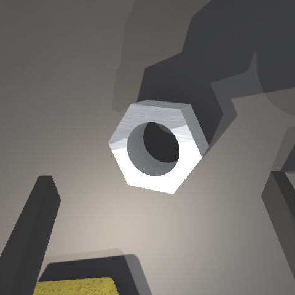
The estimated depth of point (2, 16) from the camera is 0.155 m.
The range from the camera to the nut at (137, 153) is 0.134 m.
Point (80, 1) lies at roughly 0.136 m from the camera.
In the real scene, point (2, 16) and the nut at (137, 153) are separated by 0.111 m, point to point.
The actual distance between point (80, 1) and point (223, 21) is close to 0.072 m.
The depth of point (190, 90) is 0.128 m.
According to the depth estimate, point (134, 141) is 0.133 m from the camera.
